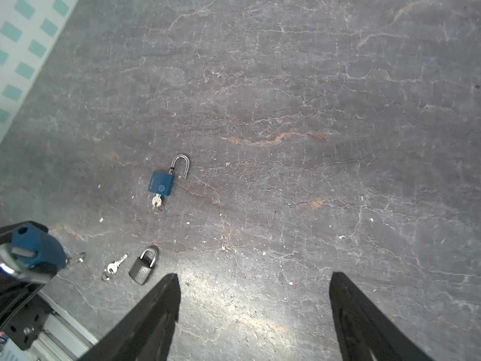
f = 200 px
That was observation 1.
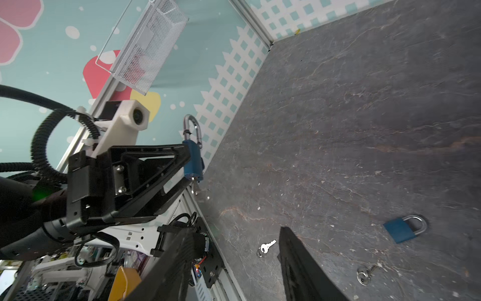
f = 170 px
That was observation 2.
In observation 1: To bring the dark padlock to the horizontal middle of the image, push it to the right.
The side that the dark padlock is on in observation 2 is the right.
